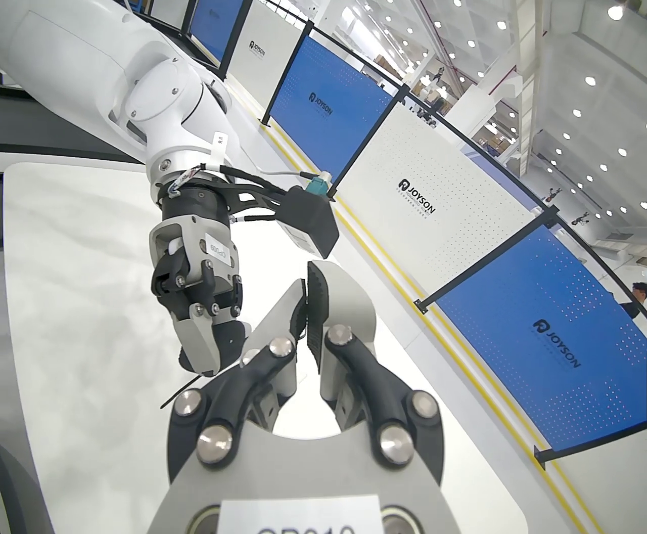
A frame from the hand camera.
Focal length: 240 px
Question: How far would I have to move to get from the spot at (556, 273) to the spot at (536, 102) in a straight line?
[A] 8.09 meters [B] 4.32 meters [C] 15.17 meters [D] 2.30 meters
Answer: [B]

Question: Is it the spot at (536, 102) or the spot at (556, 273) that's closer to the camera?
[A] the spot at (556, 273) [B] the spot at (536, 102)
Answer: [A]

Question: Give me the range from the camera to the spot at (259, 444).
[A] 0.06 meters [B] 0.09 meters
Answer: [A]

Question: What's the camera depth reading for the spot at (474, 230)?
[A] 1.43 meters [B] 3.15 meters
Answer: [A]

